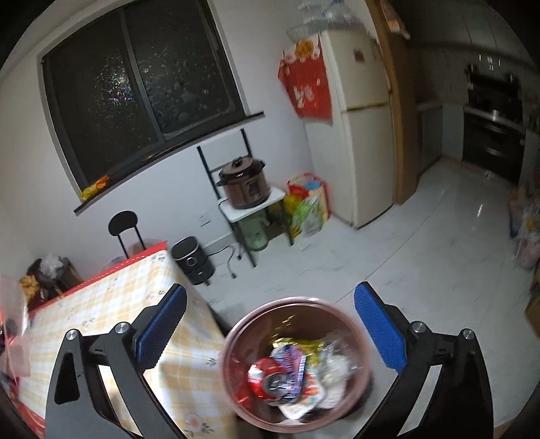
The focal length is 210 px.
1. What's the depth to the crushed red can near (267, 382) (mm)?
305 mm.
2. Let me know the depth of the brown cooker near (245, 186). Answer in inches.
I'd estimate 46.4 in.
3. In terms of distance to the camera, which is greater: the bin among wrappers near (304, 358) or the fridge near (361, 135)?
Looks like the fridge.
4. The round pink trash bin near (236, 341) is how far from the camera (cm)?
Its depth is about 34.8 cm.
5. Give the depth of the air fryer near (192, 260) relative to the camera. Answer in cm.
Approximately 137.8 cm.
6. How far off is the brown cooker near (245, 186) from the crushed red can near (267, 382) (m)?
1.021 m or so.
